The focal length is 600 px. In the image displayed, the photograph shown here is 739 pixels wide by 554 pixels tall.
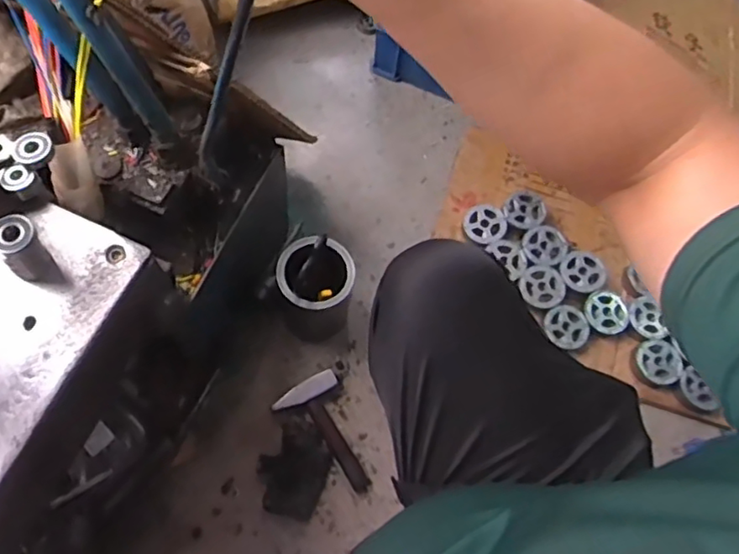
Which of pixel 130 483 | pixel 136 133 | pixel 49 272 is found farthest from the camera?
pixel 130 483

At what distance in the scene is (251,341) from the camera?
3.305ft

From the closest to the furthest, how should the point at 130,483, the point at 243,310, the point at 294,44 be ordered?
the point at 130,483 < the point at 243,310 < the point at 294,44

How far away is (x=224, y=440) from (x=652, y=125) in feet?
2.624

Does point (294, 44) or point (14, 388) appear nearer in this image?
point (14, 388)

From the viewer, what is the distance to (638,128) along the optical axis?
0.366 m

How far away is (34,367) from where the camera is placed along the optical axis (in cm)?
55.1

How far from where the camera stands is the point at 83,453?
82.0 cm

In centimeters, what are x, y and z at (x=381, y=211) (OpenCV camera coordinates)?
(2.3, -13.2, 119.6)

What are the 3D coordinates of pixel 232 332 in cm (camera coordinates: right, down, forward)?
(-23.3, 9.5, 99.7)

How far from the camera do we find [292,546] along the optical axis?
3.001 ft

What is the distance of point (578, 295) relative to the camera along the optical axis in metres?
1.101

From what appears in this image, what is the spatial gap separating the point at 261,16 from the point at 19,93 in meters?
0.620

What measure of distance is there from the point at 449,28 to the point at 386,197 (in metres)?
0.840

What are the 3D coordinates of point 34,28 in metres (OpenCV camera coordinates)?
(-0.346, -0.257, 0.599)

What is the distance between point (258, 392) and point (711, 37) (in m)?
1.087

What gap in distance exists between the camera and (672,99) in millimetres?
363

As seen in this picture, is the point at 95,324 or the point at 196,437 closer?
the point at 95,324

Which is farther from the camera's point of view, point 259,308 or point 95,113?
point 259,308

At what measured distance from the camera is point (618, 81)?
1.191 ft

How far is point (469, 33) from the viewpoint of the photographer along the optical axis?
1.163 ft

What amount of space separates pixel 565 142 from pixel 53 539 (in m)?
0.789

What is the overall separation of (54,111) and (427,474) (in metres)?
0.557
